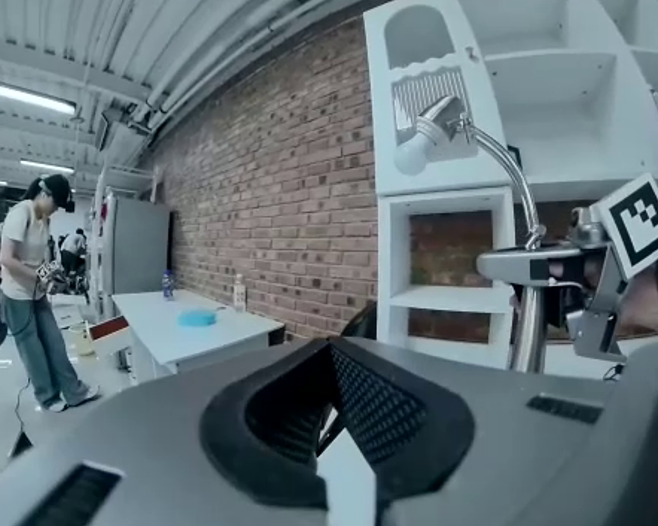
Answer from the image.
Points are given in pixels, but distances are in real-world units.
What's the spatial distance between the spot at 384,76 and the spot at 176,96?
Approx. 207.5 centimetres.
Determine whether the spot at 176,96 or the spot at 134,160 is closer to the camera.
The spot at 176,96.
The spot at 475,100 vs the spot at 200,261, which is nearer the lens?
The spot at 475,100.
